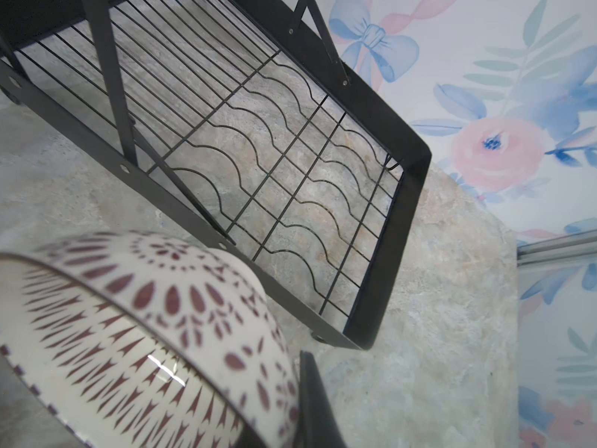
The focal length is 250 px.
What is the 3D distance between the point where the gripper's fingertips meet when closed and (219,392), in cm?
4.9

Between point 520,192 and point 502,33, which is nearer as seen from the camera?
point 502,33

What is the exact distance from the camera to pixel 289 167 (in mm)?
321

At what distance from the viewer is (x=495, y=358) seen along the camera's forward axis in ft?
1.304

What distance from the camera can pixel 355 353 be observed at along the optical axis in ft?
0.974

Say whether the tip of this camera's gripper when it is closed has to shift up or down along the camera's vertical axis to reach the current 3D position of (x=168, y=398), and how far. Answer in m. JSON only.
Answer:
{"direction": "down", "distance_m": 0.029}

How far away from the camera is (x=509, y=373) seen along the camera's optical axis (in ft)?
1.317

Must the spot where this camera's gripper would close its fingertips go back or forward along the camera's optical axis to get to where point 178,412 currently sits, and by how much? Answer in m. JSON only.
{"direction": "forward", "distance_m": 0.023}

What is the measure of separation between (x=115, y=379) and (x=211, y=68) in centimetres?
32.7

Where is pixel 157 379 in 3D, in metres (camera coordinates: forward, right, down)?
(0.120, -0.070, 0.072)

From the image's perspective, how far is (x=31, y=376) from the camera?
0.093m

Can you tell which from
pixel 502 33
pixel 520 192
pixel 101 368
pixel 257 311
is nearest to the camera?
pixel 257 311

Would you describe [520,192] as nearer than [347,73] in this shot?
No

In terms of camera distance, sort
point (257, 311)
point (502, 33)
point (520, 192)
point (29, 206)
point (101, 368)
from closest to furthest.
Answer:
point (257, 311) < point (101, 368) < point (29, 206) < point (502, 33) < point (520, 192)

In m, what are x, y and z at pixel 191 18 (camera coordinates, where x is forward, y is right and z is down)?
(0.326, -0.142, -0.255)

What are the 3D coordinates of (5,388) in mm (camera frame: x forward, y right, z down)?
(169, -210, 110)

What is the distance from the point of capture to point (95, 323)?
105 mm

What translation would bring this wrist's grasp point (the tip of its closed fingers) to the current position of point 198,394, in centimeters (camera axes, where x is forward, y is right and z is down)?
(2.7, -4.4, 2.8)

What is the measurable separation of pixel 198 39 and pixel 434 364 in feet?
1.674

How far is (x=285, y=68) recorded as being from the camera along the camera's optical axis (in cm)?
36.0

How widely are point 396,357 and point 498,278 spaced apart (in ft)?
0.927

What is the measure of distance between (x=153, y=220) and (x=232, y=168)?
98mm

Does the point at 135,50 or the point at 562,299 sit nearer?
the point at 135,50

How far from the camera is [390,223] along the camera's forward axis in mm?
332

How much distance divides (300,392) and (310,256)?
231mm

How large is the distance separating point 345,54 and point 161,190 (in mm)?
362

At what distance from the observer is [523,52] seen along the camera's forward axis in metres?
0.329
